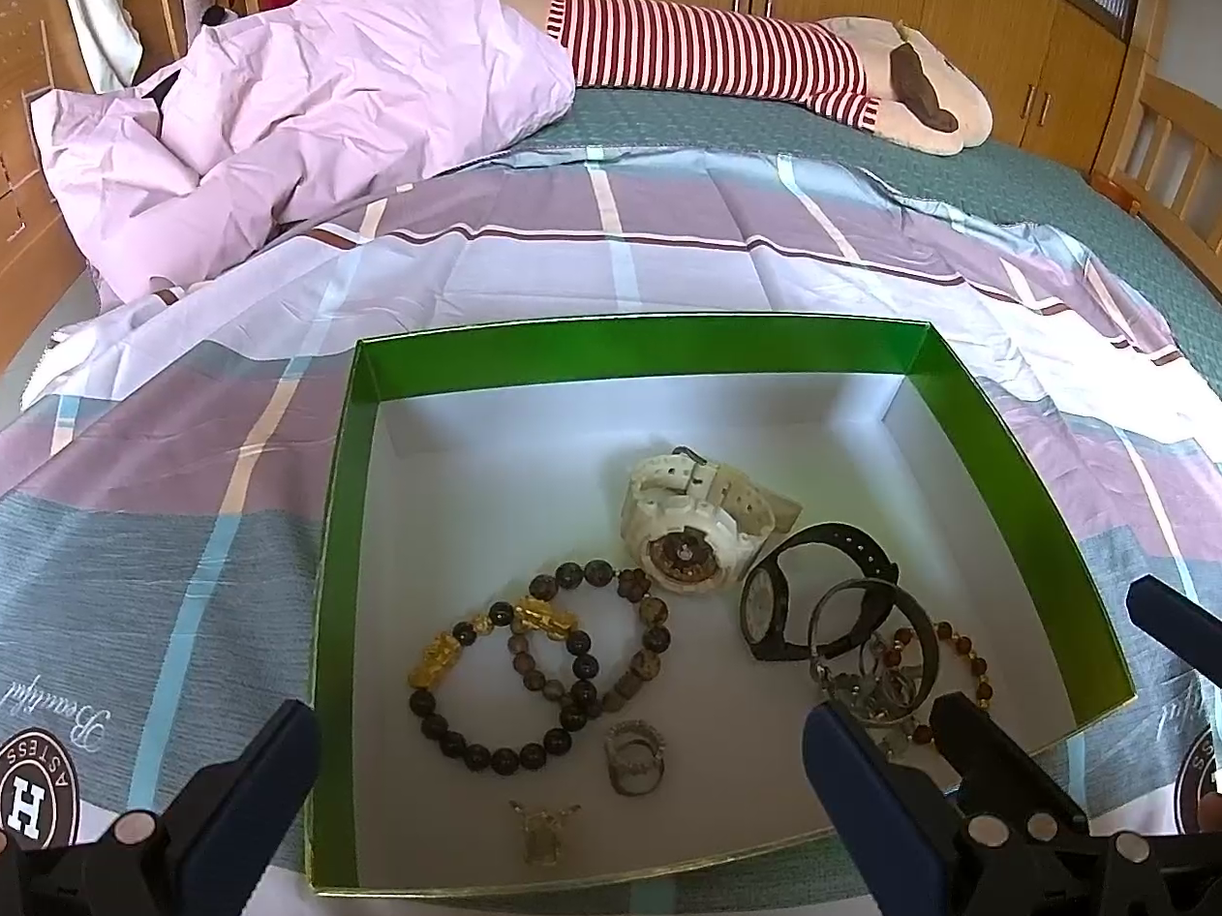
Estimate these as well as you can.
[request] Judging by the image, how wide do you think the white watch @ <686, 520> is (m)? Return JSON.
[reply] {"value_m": 0.056}
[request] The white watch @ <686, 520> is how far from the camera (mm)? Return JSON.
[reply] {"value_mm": 214}
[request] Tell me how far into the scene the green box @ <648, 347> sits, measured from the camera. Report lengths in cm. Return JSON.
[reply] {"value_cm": 24.5}
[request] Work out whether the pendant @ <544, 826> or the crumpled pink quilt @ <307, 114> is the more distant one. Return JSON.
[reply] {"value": "crumpled pink quilt"}
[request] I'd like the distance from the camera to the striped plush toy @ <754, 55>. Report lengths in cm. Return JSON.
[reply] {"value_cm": 65.3}
